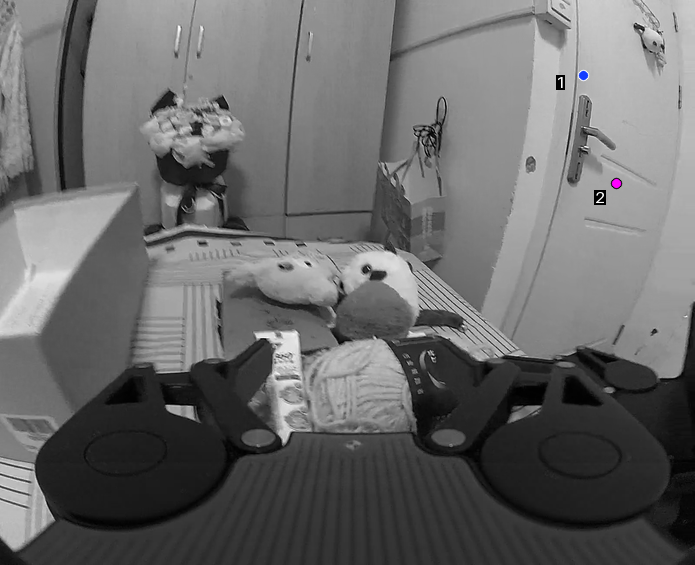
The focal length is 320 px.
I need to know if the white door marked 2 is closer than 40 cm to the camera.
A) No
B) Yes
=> A
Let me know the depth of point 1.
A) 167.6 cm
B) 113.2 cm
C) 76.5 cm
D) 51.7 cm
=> D
